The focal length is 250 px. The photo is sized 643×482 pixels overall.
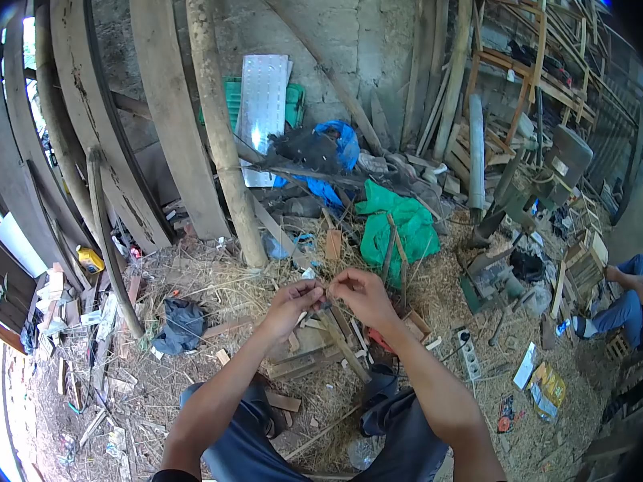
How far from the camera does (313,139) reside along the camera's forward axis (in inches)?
39.53

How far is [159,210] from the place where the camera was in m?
1.02

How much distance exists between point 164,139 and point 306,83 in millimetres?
797

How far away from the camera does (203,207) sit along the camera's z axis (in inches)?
39.48

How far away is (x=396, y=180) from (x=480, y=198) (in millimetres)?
458

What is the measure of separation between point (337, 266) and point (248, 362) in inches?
24.44

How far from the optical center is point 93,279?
890mm

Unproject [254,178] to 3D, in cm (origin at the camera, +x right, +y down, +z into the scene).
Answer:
(-32.5, -30.8, 116.0)

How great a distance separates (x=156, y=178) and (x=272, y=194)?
2.044 feet

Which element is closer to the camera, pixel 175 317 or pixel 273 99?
pixel 175 317

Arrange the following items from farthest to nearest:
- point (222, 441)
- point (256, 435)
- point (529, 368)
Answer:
point (529, 368) > point (256, 435) > point (222, 441)

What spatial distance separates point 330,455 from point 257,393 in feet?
1.07

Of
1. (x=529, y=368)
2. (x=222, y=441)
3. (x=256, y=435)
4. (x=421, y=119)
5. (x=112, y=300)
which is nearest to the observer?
(x=222, y=441)

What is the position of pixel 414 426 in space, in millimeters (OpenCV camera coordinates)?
(166, 317, 316)

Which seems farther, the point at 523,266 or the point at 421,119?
the point at 421,119

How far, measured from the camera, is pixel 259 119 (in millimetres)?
1050

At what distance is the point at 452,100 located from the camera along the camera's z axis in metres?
1.12

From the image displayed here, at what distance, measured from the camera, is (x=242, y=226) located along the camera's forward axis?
2.793 feet

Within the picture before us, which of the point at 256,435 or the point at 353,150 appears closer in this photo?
the point at 256,435

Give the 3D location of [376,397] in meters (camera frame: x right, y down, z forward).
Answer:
(0.170, 0.468, 0.625)

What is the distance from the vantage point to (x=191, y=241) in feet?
3.61

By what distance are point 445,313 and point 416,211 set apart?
42.8cm

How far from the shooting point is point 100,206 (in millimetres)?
655
